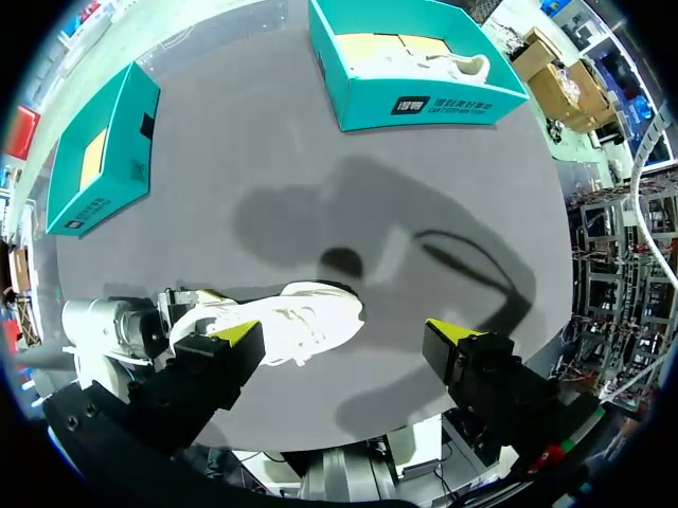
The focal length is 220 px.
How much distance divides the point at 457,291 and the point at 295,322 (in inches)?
11.29

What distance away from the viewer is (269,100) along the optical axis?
34.4 cm

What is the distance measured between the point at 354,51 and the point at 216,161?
32.4cm

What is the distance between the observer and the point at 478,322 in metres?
0.371

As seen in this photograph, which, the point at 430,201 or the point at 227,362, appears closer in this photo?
the point at 227,362

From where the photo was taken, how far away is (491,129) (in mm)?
387

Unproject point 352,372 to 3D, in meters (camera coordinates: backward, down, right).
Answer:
(-0.347, 0.225, 0.015)

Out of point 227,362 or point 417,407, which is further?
point 417,407

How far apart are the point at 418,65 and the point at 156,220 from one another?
55.2 cm

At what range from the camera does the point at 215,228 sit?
1.091 feet

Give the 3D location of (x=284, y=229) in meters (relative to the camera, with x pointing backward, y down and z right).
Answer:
(-0.343, -0.023, -0.093)

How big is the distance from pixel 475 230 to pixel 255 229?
0.391m

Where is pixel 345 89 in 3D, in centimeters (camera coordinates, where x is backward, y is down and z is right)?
(-24.6, -20.3, 0.3)

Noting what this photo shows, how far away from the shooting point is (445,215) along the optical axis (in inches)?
14.50

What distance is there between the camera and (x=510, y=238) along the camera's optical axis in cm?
38.3

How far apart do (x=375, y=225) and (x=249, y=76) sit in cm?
40.3

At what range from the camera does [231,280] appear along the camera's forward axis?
0.333 m

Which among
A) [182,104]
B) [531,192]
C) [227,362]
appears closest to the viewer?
[227,362]

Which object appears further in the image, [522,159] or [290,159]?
[522,159]

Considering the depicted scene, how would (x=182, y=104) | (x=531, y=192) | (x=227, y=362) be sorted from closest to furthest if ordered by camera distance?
1. (x=227, y=362)
2. (x=182, y=104)
3. (x=531, y=192)

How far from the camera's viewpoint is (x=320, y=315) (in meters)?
0.280

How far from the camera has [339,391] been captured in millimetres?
344

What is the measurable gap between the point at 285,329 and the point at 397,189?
276mm
